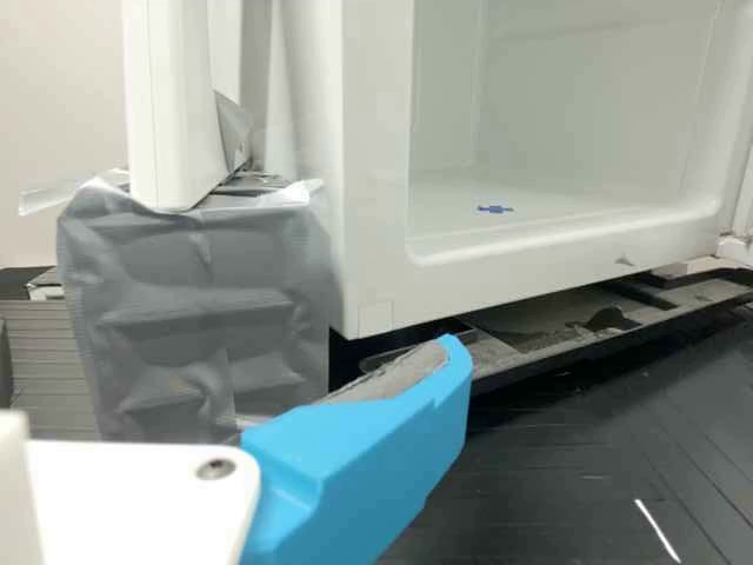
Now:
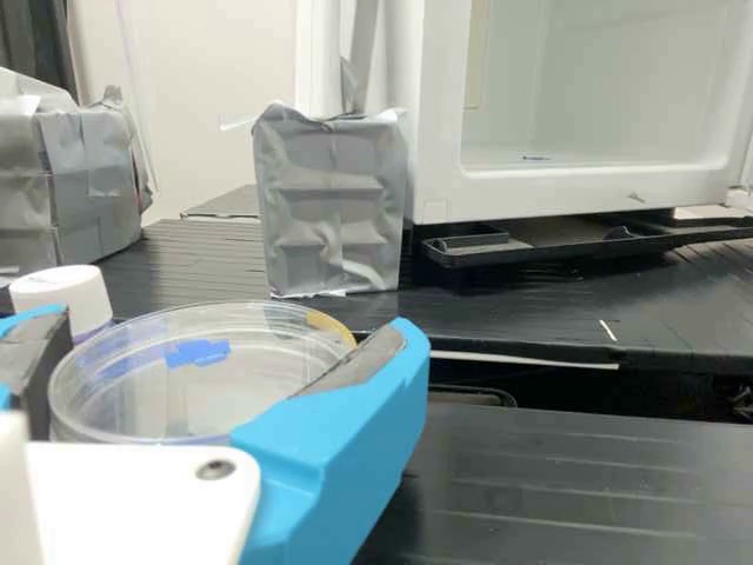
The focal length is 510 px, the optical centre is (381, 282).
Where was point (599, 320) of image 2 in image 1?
[635, 501]
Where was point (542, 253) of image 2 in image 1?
[530, 370]
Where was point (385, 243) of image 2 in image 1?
[303, 381]
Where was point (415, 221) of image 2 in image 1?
[348, 336]
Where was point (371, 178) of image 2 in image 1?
[273, 291]
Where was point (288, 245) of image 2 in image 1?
[142, 408]
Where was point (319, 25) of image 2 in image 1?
[163, 51]
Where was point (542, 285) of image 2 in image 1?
[531, 412]
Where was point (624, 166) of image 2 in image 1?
[609, 223]
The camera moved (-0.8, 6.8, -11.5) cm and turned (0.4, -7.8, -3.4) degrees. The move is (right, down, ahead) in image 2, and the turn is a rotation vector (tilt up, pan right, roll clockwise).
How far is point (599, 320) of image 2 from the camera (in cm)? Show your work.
In image 1: (635, 501)
Lens distortion: small
With the camera's turn undone = (635, 501) rotated by (-0.4, 7.8, 3.4) degrees = (714, 541)
Shift in y = 541 - 320 = 221 px
Pixels from centre = 541 - 282 = 259 px
Depth = (focal length * move down - pixels from centre * move ahead) / shift = (510 * 6.8 - 259 * (-11.5)) / 221 = (3468 - (-2978.5)) / 221 = 6446.5 / 221 = 29.2 cm
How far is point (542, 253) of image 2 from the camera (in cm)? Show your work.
In image 1: (530, 370)
Lens distortion: small
With the camera's turn undone = (530, 370) rotated by (-0.4, 7.8, 3.4) degrees = (603, 390)
Shift in y = 390 - 253 = 137 px
Pixels from centre = 390 - 282 = 108 px
Depth = (focal length * move down - pixels from centre * move ahead) / shift = (510 * 6.8 - 108 * (-11.5)) / 137 = (3468 - (-1242)) / 137 = 4710 / 137 = 34.4 cm
